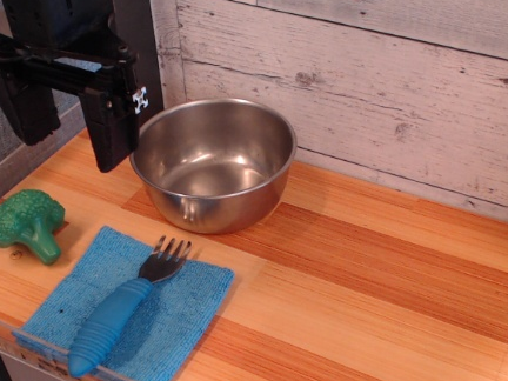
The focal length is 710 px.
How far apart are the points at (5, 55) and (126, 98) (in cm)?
7.7
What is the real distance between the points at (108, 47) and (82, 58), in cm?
1.3
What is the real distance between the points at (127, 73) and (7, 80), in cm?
7.6
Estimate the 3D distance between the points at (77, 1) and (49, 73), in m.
0.040
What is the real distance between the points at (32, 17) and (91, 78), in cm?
3.8
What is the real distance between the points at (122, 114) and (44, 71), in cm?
4.7
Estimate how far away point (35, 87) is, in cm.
38.8
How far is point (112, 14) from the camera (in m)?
0.360
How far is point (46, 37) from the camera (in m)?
0.331
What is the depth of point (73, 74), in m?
0.355
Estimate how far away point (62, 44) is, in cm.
33.8
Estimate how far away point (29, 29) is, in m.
0.334
